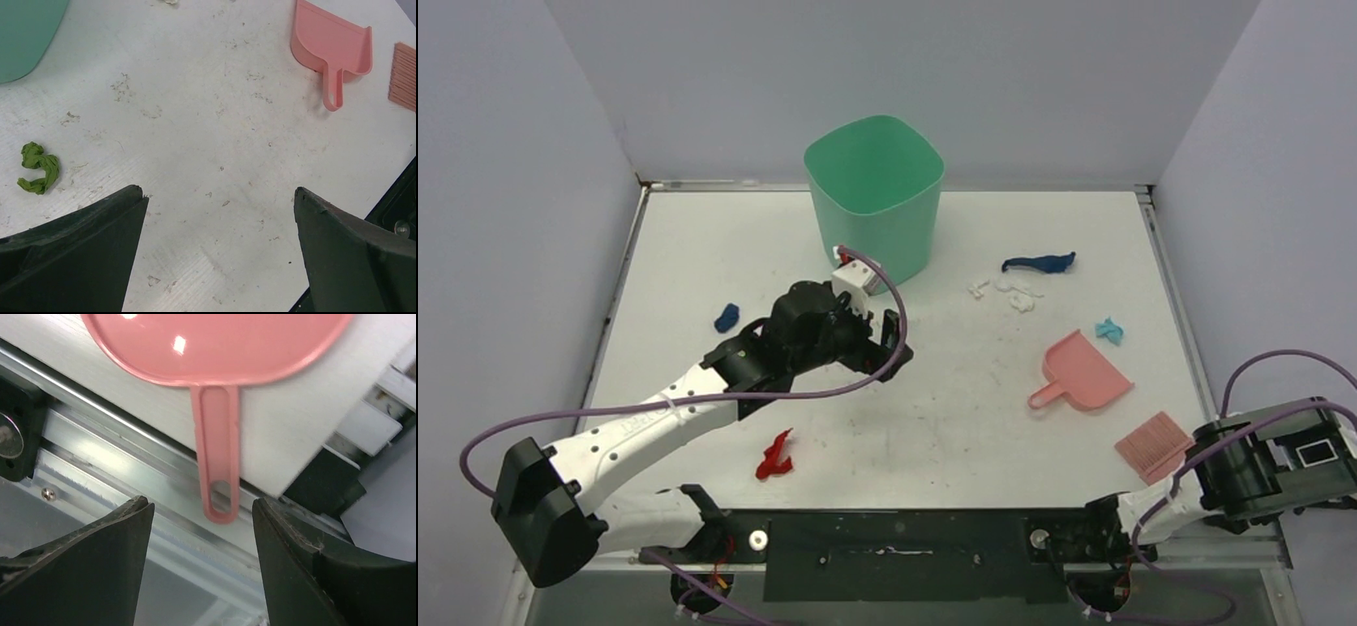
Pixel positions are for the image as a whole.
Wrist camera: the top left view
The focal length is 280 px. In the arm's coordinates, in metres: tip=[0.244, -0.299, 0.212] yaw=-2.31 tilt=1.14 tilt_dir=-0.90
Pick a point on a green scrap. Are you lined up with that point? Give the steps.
Green scrap: pixel (51, 168)
Going straight down, the gripper lands at: (171, 210)
Gap right in the picture ≈ -0.128 m
Gap up in the picture ≈ 0.039 m
Picture right, in the arm's axes = (cos(yaw), sin(yaw)) = (cos(-2.31), sin(-2.31)) = (-0.674, -0.739)
Picture up, in the arm's axes = (-sin(yaw), cos(yaw)) = (0.739, -0.674)
Move = gap right * picture right + gap up * picture up = -0.128 * (-0.674, -0.739) + 0.039 * (0.739, -0.674) = (0.115, 0.068) m
Target = tip + move = (0.244, -0.299) + (0.115, 0.068) = (0.359, -0.231) m
Length of the move = sqrt(0.115^2 + 0.068^2) = 0.134 m
Lined up (within 0.02 m)? 0.134 >= 0.02, so no
